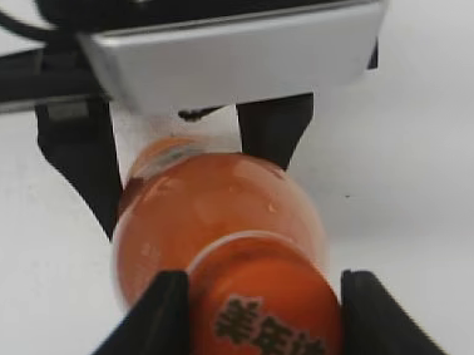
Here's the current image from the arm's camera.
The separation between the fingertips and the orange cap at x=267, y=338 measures 13 mm.
